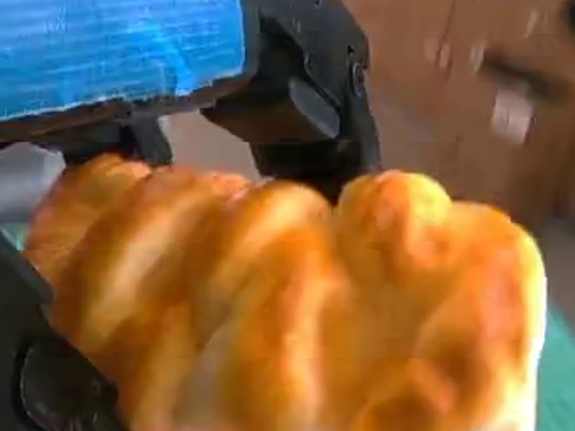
Which sits further from the lens, pixel 552,409 or pixel 420,17?
(A) pixel 420,17
(B) pixel 552,409
A
Pixel 415,44 — depth?
(A) 1.14 metres
(B) 2.38 metres
(C) 1.65 metres
(D) 0.79 metres
B
Looking at this photo, would you say pixel 550,115 is nearer to the camera than pixel 555,411?
(A) Yes
(B) No
B
Estimate how far from the lens pixel 496,66 is.
(A) 1.93 metres
(B) 2.71 metres
A
Tell me the distance from the viewpoint to pixel 398,26.
(A) 2.44 metres
(B) 5.13 metres
(C) 1.16 metres
A
